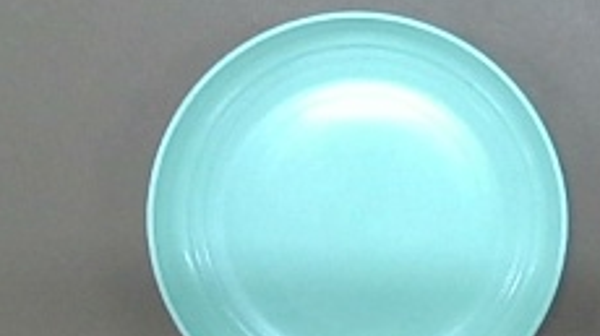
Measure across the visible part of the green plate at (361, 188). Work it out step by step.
Actual size ~ 19.7 cm
Edges: (150, 221), (567, 221)
Size in pixels = 567 - 150 = 417 px
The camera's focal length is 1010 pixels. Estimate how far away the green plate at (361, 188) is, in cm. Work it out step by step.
Depth = focal length * actual size / size in pixels = 1010 * 19.7 / 417 = 47.7 cm
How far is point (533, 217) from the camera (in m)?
0.49
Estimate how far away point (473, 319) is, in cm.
49.4
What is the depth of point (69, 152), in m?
0.50
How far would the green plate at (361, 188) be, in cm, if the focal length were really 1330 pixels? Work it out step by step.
Depth = focal length * actual size / size in pixels = 1330 * 19.7 / 417 = 62.8 cm
